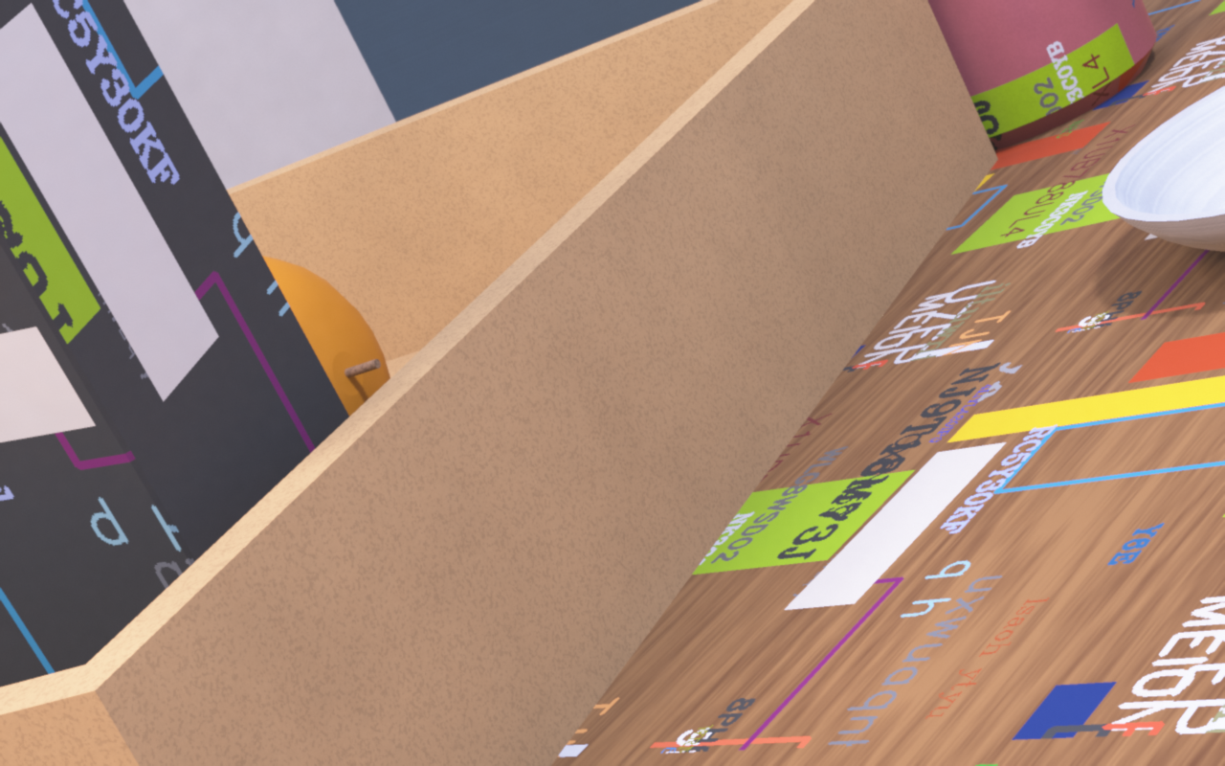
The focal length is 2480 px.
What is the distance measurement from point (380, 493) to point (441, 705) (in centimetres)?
4.0

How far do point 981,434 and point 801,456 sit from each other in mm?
53

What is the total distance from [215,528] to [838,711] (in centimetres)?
11.9

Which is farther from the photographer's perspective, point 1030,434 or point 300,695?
point 1030,434

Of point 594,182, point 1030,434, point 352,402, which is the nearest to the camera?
point 1030,434

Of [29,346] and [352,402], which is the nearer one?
[29,346]

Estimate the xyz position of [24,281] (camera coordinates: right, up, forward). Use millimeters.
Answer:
(-100, 17, 423)

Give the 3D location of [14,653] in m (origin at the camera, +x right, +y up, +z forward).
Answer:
(-0.117, -0.053, 0.484)

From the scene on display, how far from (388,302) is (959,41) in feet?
0.711

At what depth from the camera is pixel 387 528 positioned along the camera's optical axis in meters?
0.448

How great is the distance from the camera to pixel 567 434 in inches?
19.82

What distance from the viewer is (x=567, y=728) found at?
1.569ft

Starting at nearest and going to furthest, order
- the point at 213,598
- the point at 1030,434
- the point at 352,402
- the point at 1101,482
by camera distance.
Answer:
the point at 213,598 < the point at 1101,482 < the point at 1030,434 < the point at 352,402

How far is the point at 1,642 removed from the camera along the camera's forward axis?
0.484 m

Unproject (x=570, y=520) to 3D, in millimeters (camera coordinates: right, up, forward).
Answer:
(-8, -28, 497)

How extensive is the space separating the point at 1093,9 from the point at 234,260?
333mm

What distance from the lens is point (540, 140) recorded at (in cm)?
76.8

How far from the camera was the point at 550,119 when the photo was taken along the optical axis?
0.763m

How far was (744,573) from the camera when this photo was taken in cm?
51.6

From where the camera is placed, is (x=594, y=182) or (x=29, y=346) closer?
(x=29, y=346)

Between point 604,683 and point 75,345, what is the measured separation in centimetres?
12.9

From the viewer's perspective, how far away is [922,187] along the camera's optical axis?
67.3cm

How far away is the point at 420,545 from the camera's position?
1.493 feet
